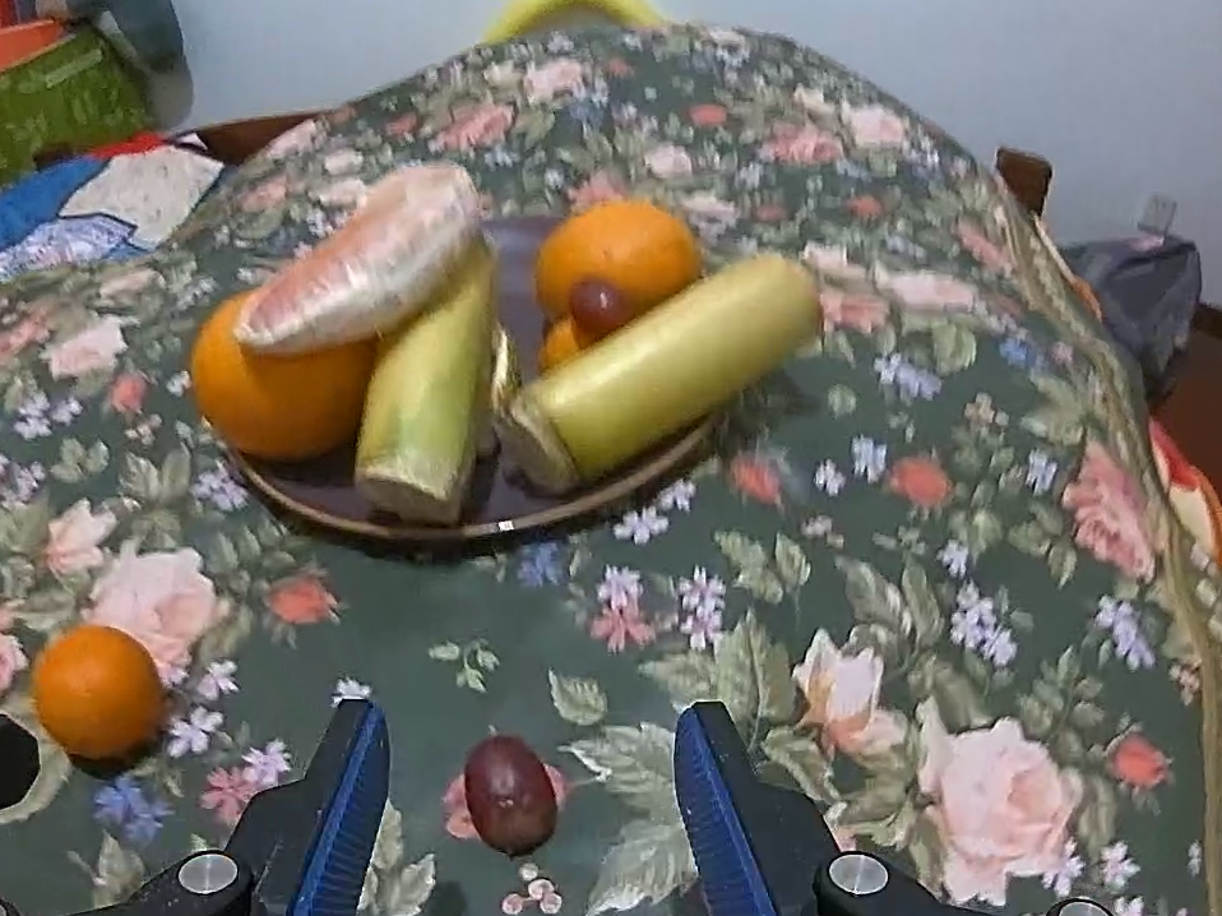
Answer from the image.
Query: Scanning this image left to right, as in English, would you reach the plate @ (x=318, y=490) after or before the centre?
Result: before
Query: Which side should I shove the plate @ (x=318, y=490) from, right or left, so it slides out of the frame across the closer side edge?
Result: right
